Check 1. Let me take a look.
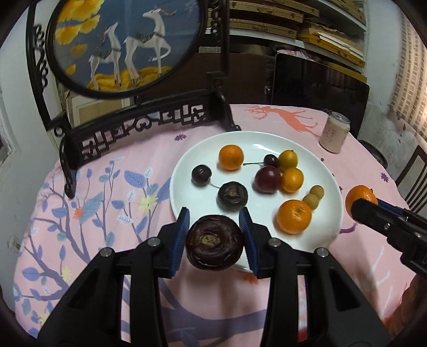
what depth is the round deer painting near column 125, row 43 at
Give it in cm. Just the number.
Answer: 18.8
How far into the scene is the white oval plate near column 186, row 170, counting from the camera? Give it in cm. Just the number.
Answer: 24.4
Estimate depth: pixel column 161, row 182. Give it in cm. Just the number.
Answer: 25.3
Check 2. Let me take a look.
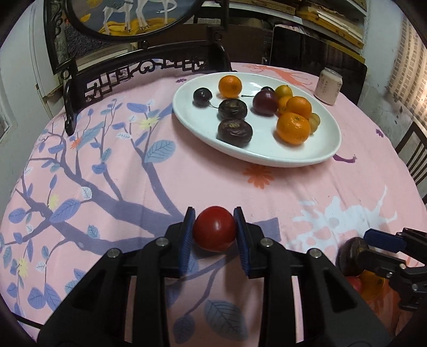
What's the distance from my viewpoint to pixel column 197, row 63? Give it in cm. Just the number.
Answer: 34.0
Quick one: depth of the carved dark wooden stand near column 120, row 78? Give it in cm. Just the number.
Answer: 27.0
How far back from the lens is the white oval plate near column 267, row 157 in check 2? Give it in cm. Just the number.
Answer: 13.8
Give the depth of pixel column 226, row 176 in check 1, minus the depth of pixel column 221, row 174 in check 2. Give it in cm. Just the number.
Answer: 9.4
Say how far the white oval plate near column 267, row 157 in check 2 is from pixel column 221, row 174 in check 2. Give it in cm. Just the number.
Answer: 5.1
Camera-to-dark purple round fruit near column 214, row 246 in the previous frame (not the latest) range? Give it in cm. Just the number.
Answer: 9.1
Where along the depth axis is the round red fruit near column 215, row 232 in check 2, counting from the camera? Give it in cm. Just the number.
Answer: 9.9
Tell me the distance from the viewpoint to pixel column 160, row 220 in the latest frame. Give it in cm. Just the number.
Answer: 13.0
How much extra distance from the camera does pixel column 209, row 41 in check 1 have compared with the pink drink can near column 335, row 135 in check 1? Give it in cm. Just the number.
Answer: 52.1
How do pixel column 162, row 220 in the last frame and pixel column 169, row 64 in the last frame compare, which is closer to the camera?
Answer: pixel column 162, row 220 in the last frame
